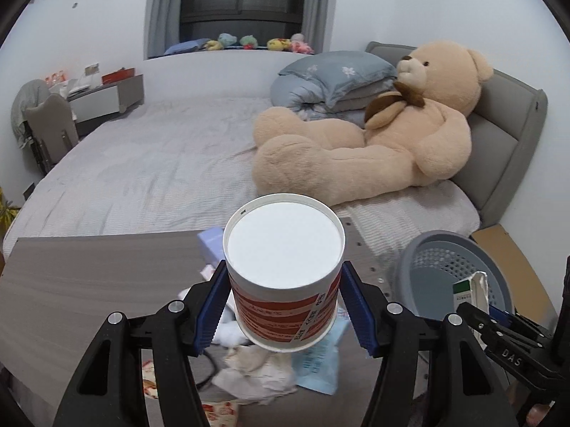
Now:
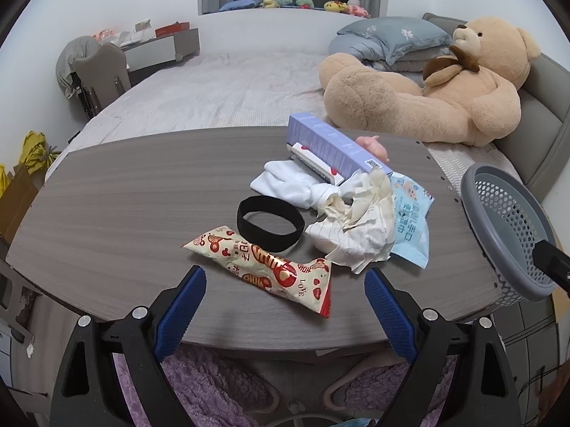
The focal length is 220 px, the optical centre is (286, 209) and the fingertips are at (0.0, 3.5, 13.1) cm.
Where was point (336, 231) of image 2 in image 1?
[238, 382]
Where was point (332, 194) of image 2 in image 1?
[233, 345]
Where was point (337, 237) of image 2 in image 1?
[238, 389]
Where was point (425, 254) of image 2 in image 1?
[333, 383]
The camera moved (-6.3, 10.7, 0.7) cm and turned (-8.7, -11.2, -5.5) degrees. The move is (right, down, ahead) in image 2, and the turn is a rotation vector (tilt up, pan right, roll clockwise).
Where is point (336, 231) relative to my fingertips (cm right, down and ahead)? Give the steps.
Match in image 1: (238, 382)
Lens distortion: too large to triangulate
Depth by eye: about 16.7 cm
Right of the camera = (x - centre x) * depth / focal length = (336 - 286) * 16.7 / 220 = 3.8 cm
Down from the camera = (y - centre y) * depth / focal length = (231 - 209) * 16.7 / 220 = 1.7 cm
From the fingertips = (right, down, depth) - fingertips = (3.8, 1.7, 16.7) - (0.0, 3.5, 13.1) = (3.8, -1.8, 3.6) cm
Would closing now pinch that exact spot? no
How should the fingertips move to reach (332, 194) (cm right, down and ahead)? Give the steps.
Match in image 1: (233, 345)
Lens distortion: too large to triangulate
Depth by eye: about 18.6 cm
Right of the camera = (x - centre x) * depth / focal length = (332 - 286) * 18.6 / 220 = 3.9 cm
Down from the camera = (y - centre y) * depth / focal length = (194 - 209) * 18.6 / 220 = -1.3 cm
From the fingertips = (right, down, depth) - fingertips = (3.9, -1.3, 18.6) - (0.0, 3.5, 13.1) = (3.9, -4.8, 5.5) cm
Would closing now pinch that exact spot? no
